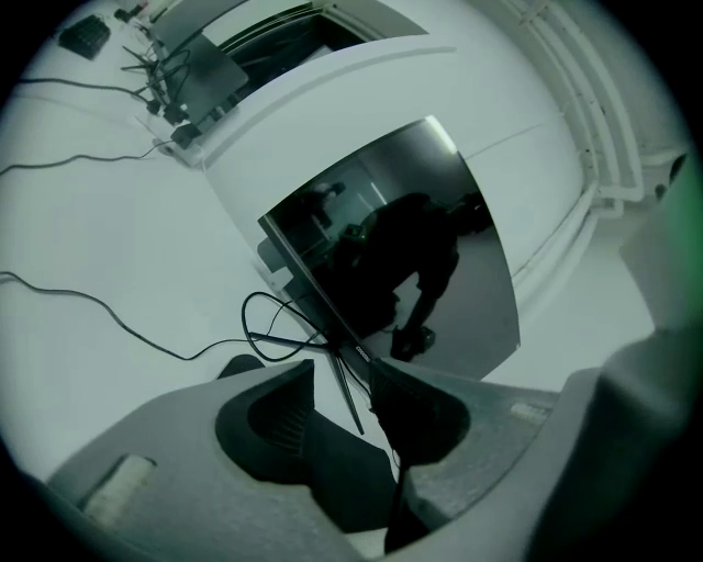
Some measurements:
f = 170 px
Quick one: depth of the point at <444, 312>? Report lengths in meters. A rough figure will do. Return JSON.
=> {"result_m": 0.30}
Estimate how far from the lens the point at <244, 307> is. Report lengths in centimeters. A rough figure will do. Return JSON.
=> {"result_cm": 25}
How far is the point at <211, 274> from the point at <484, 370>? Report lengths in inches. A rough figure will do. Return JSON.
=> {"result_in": 26}
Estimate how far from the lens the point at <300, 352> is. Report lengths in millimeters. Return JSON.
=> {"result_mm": 312}
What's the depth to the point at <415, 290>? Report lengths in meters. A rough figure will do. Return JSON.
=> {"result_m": 0.28}
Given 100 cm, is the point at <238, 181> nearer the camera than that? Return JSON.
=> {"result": true}
